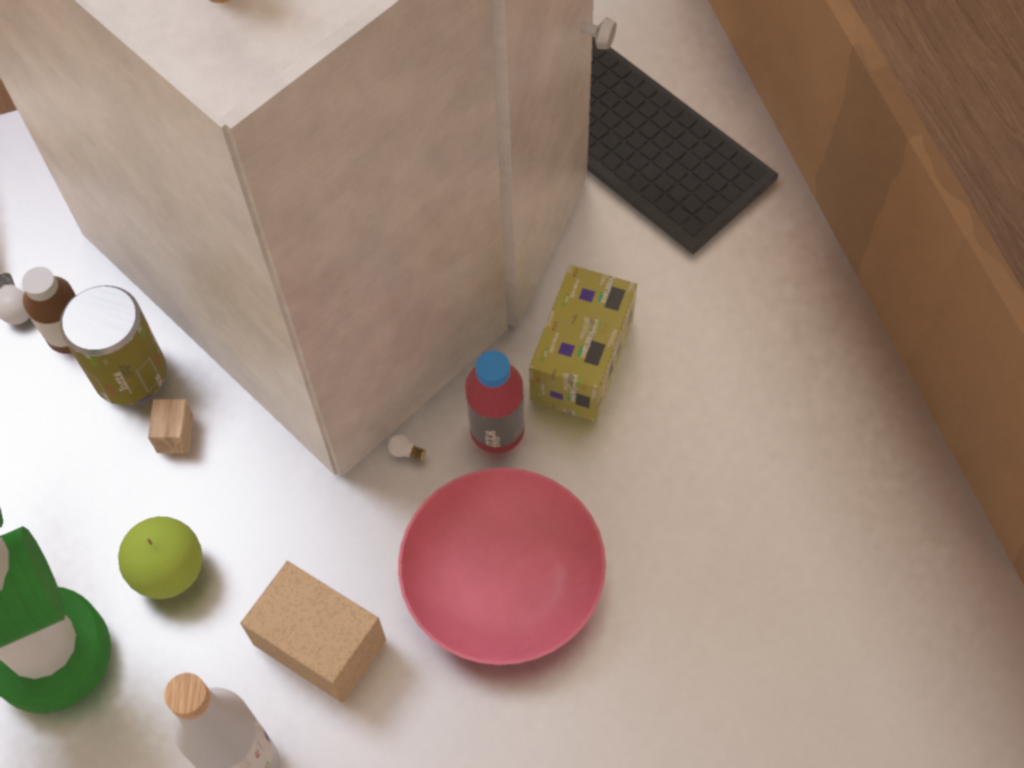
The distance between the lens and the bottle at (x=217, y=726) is 42.5 inches.
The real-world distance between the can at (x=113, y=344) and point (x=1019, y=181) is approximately 62.6 inches.
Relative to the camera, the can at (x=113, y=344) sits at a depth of 51.4 inches.
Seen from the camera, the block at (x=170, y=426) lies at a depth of 53.1 inches.
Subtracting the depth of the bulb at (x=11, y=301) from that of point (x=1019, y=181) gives 36.0 inches.
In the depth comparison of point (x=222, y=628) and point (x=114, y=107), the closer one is point (x=114, y=107).
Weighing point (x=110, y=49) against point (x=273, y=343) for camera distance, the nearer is point (x=110, y=49).
